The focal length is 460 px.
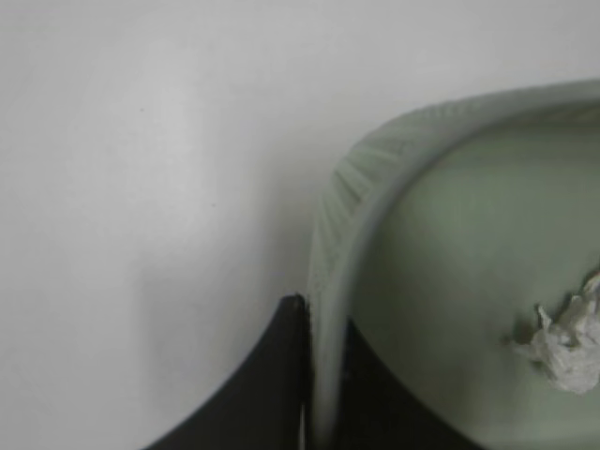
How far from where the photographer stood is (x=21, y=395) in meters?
0.190

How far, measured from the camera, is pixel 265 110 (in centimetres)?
18.5

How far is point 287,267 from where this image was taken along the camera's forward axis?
0.639 ft

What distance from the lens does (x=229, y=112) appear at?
183mm

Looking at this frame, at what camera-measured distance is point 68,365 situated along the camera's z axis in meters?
0.191

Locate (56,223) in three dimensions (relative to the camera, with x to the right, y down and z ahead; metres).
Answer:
(-0.095, 0.005, 0.182)

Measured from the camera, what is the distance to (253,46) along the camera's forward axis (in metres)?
0.177

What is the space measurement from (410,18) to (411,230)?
0.285 feet

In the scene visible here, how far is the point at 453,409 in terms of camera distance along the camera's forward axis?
16.9cm

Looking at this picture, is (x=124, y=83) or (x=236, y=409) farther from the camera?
(x=124, y=83)

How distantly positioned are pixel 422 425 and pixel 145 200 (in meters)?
0.147

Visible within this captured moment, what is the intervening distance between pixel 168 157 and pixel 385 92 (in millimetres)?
91

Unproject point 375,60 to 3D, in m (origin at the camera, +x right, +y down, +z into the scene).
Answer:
(0.030, -0.060, 0.185)

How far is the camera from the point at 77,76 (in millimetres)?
171

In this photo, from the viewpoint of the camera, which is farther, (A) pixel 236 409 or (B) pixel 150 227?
(B) pixel 150 227

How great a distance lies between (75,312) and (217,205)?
71 mm

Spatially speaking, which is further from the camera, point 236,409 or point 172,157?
point 172,157
